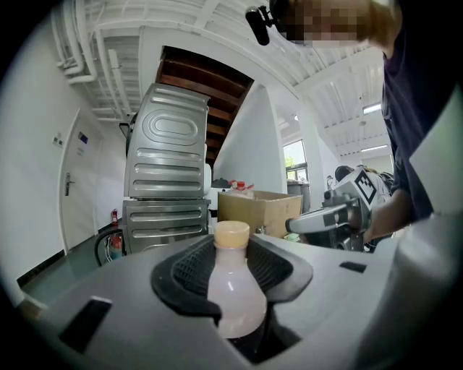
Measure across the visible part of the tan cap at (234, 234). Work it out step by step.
True span: about 3.1 cm
Edges: (214, 234), (249, 234)
Span in the image = 249 - 214 = 35 px
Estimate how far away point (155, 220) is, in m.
0.526
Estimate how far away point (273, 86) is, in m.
1.212
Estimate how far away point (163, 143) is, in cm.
57.9
